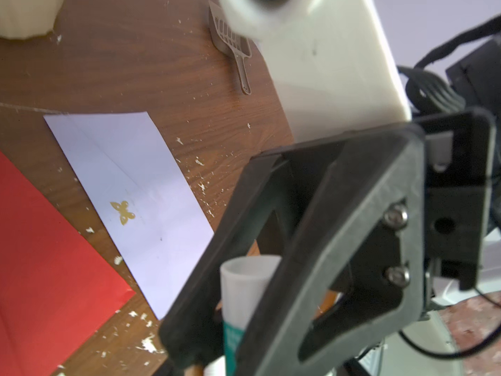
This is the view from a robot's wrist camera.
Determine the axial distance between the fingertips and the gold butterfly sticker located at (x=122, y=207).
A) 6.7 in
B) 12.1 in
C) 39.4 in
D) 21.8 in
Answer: A
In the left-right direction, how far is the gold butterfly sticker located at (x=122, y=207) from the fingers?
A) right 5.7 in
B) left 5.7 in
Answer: B
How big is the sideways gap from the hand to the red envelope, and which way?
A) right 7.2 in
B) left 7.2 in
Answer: B
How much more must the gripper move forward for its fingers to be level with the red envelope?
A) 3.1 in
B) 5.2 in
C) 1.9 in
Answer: A
